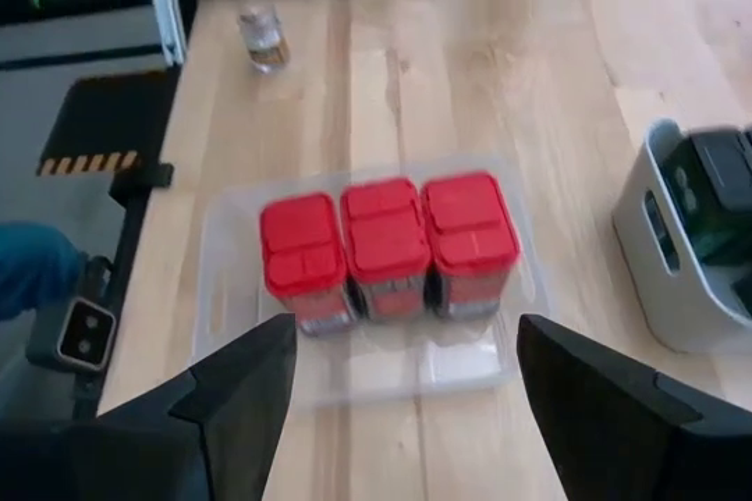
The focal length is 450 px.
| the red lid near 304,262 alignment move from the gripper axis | Left: 5 centimetres, down: 4 centimetres. |
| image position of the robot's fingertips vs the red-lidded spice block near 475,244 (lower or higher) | Lower. |
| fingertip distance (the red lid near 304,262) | 16 centimetres. |
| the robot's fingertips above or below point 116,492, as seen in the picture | Above. |
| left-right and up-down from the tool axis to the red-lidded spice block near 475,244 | Right: 5 centimetres, down: 3 centimetres. |
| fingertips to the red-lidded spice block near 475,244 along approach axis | 14 centimetres. |
